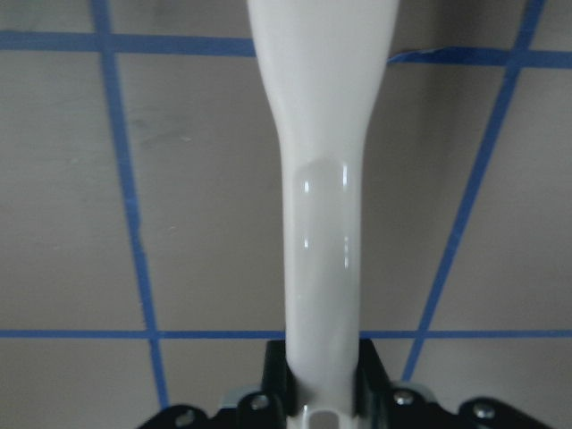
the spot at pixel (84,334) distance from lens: 0.36 metres
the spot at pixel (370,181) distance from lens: 0.29 metres
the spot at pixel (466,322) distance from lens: 0.37 metres
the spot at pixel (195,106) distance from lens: 0.25 metres
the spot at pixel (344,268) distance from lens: 0.13 metres
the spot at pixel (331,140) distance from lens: 0.12 metres
